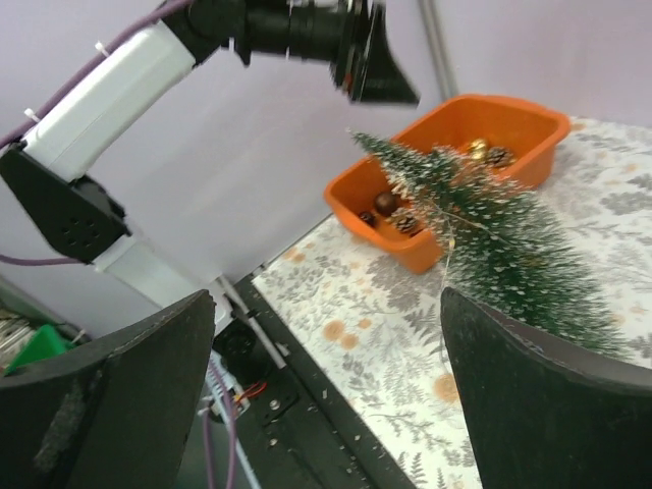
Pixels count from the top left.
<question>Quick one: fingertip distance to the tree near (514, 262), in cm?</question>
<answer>That's about 17.7 centimetres.</answer>
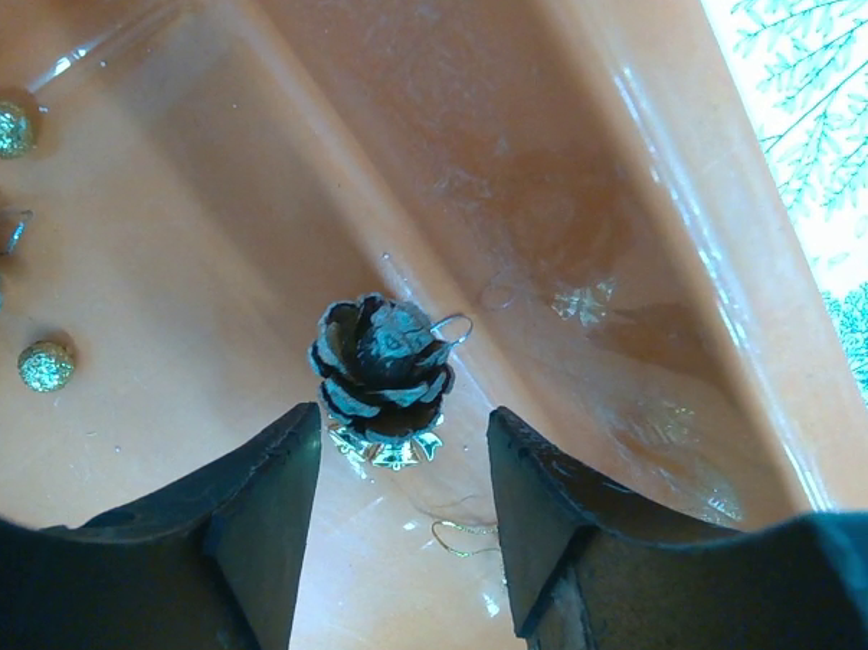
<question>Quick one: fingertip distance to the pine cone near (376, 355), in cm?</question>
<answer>That's about 2.3 centimetres.</answer>
